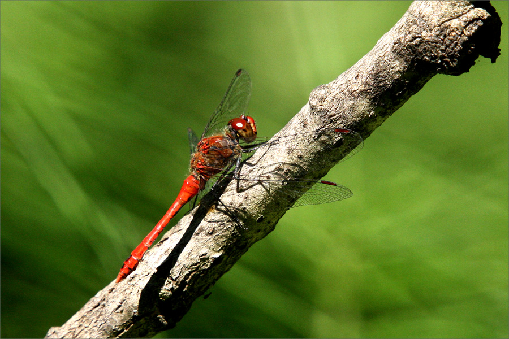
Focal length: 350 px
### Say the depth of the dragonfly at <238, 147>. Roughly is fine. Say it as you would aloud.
six centimetres

